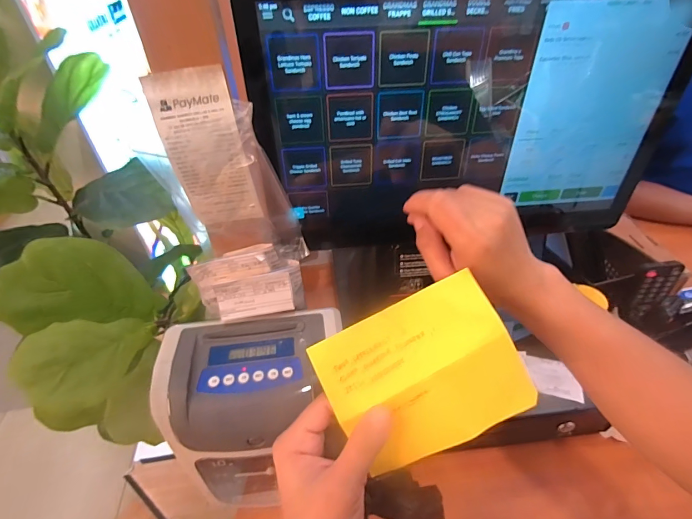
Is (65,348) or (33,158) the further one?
(33,158)

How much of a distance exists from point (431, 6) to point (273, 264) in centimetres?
25.2

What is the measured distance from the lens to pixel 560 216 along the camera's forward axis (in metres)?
0.45

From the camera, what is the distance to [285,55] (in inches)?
11.05

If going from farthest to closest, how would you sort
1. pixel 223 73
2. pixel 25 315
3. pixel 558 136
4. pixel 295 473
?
pixel 25 315, pixel 558 136, pixel 223 73, pixel 295 473

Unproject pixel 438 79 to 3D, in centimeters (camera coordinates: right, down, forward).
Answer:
(7.5, -14.6, 29.9)

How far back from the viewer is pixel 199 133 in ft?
0.89

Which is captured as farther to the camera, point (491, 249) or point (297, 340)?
point (297, 340)

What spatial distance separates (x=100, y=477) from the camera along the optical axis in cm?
150.3

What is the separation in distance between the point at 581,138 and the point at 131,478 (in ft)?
5.06

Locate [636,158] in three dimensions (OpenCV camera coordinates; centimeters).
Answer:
(28.3, -9.8, 35.8)

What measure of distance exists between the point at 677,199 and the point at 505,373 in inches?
33.64

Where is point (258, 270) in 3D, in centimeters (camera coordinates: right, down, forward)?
(-8.5, 1.1, 35.8)

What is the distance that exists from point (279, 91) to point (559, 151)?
259mm

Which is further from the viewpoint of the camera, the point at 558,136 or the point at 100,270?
the point at 100,270

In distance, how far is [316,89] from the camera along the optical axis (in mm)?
296

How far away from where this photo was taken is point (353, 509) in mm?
218

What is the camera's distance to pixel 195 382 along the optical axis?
0.34 m

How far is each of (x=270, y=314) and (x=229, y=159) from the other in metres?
0.17

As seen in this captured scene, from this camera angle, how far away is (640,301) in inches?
18.36

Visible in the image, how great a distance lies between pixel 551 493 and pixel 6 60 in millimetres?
901

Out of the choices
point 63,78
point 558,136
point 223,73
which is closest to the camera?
point 223,73

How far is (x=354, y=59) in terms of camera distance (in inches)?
11.27
